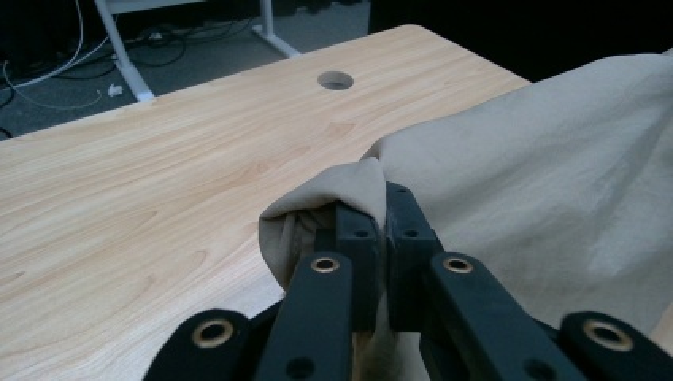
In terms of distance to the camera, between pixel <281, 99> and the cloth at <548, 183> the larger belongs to pixel <281, 99>.
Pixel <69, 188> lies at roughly 31.5 cm from the camera.
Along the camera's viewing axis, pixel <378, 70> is 50.2 cm out.
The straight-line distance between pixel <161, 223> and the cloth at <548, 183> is 28.8 cm.
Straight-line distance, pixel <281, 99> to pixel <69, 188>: 24.2 cm.
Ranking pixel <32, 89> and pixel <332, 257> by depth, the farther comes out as pixel <32, 89>.
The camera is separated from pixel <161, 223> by 29.7 cm.
